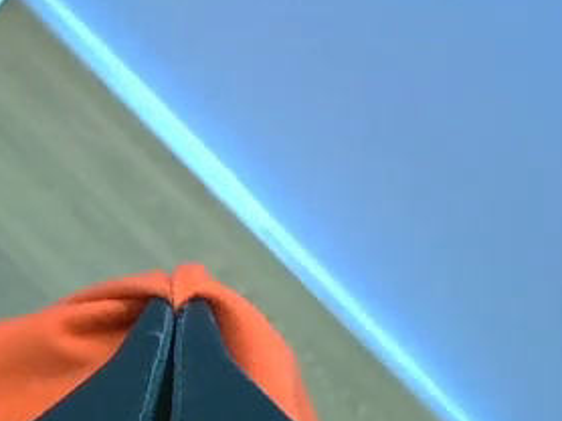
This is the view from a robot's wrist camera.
Prompt: Find the real distance, not the image one, between the spot at pixel column 463, row 371 and the spot at pixel column 366, row 156. No need to be exact. Reply in plain English.
Response: Straight-line distance, the spot at pixel column 463, row 371 to the spot at pixel column 366, row 156: 23 cm.

Prompt: Determine the distance from the spot at pixel column 542, row 284 to the spot at pixel column 277, row 314. No need to be exact. Use a full sentence.
Response: The real-world distance between the spot at pixel column 542, row 284 and the spot at pixel column 277, row 314 is approximately 24 cm.

Prompt: Can you see whether the spot at pixel column 277, row 413 or the spot at pixel column 366, row 156 is farther from the camera? Use a full sentence.
Response: Between the spot at pixel column 277, row 413 and the spot at pixel column 366, row 156, the object deeper in the scene is the spot at pixel column 366, row 156.

Prompt: Determine whether the spot at pixel column 110, row 199 is located at a distance greater than 160 cm from the camera. Write 1 for yes and 0 for no.
Response: 0

Prompt: How far back from the lens is the spot at pixel column 542, row 284? No need to be exact. Use a full sentence.
Response: From the look of it, the spot at pixel column 542, row 284 is 69 cm from the camera.

Prompt: Range to the spot at pixel column 29, row 128? No need to be exact. Use a full sentence.
Response: Looking through the camera, the spot at pixel column 29, row 128 is about 78 cm away.

Prompt: Straight-line distance, the spot at pixel column 110, row 199 to the spot at pixel column 29, row 128? No need to be exact. Use a full sentence.
Response: The 3D distance between the spot at pixel column 110, row 199 and the spot at pixel column 29, row 128 comes to 11 cm.

